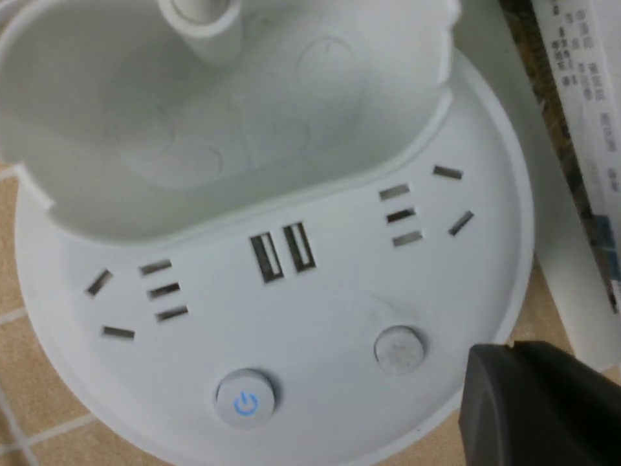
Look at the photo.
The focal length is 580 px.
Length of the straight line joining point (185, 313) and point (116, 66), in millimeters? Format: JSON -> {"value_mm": 63}
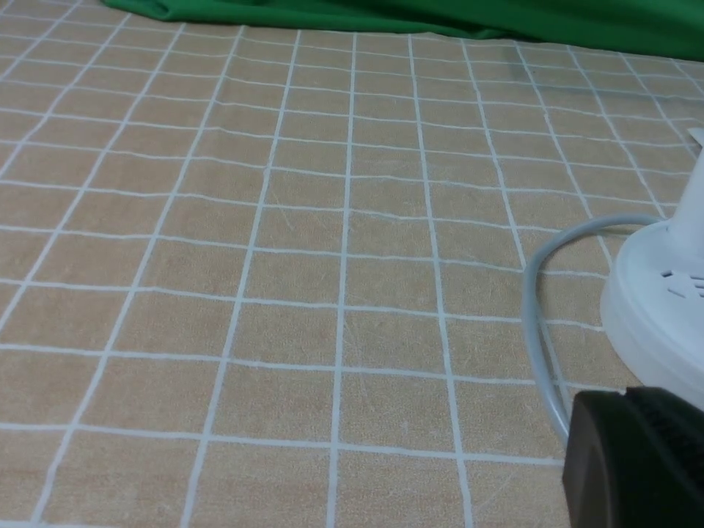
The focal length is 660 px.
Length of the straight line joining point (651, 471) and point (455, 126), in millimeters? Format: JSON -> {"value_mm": 416}
